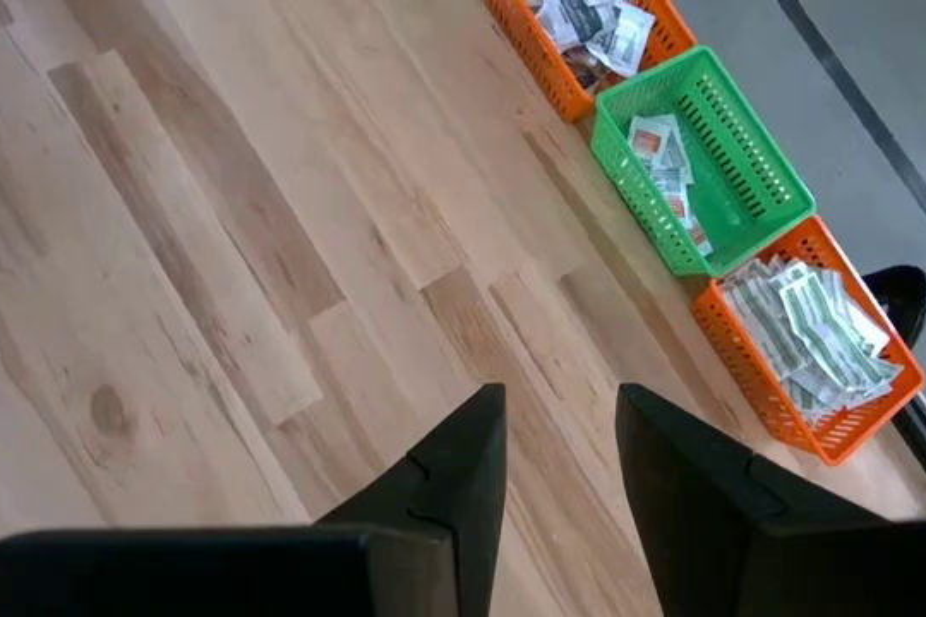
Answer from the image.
For the fingers to line up with the orange basket at column 835, row 437, the hand should shift 214 mm to the right.
The forward distance from the fingertips along the tool axis to the orange basket at column 835, row 437 is 237 mm.
